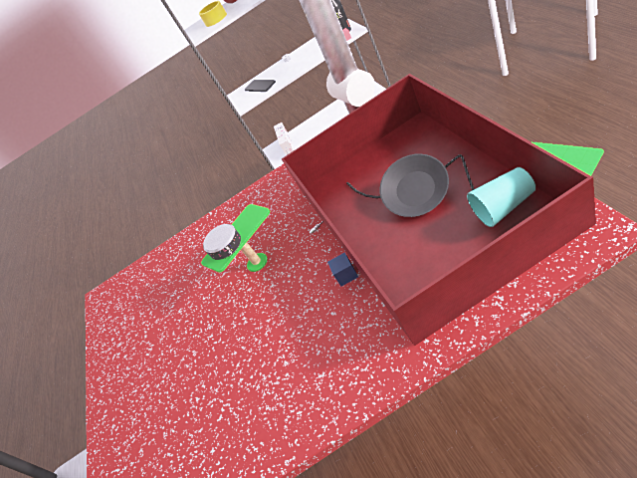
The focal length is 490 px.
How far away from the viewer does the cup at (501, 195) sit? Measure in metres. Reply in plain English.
Measured from the camera, the cup at (501, 195) is 0.939 m away.
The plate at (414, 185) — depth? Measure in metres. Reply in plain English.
The camera sees the plate at (414, 185) at a depth of 1.129 m.
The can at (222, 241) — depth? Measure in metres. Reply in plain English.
The camera sees the can at (222, 241) at a depth of 1.101 m.
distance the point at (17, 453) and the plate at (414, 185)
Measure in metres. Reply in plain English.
Measured point to point, the point at (17, 453) and the plate at (414, 185) are 2.150 m apart.
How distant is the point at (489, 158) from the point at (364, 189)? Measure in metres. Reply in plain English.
The real-world distance between the point at (364, 189) and the point at (489, 158) is approximately 0.301 m.
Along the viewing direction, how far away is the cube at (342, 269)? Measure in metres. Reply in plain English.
The cube at (342, 269) has a depth from the camera of 1.030 m.
